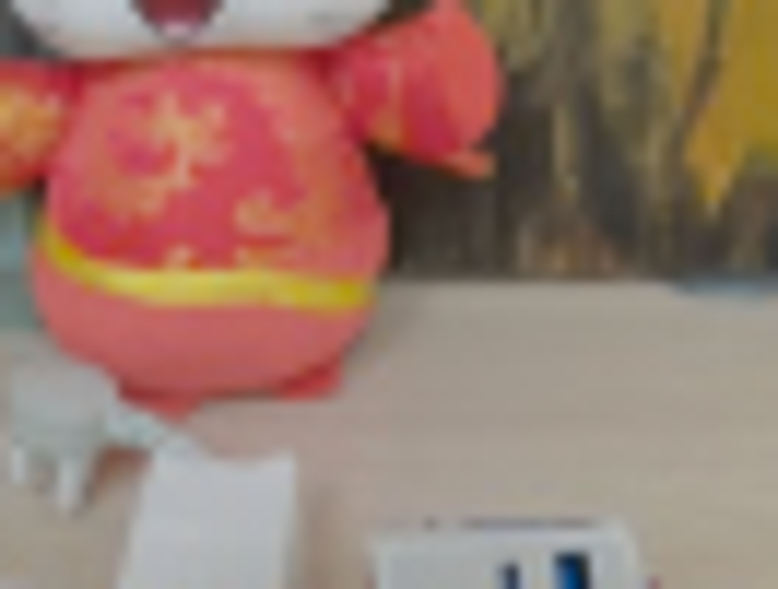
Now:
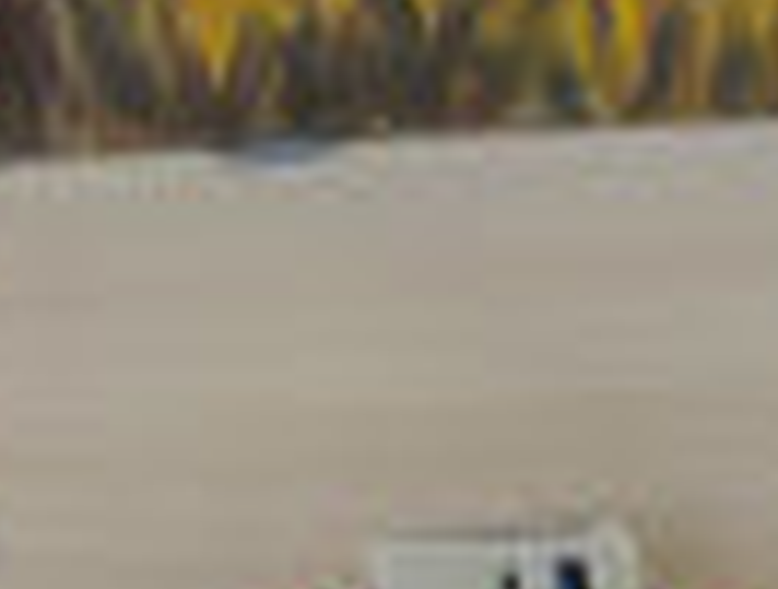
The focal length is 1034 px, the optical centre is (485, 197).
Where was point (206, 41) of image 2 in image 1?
[708, 172]
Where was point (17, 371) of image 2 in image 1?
[576, 481]
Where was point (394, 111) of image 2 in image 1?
out of view
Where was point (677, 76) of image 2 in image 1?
out of view
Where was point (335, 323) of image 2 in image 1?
out of view
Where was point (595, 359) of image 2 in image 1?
out of view
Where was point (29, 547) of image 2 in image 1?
out of view
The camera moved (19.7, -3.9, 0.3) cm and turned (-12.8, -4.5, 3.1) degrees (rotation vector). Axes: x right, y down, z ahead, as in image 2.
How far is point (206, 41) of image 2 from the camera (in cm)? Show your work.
Same point in image 1: (708, 172)
Lens distortion: too large to triangulate
Estimated depth ≈ 33.8 cm
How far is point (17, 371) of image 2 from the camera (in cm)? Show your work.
Same point in image 1: (576, 481)
Lens distortion: too large to triangulate
Estimated depth ≈ 29.4 cm
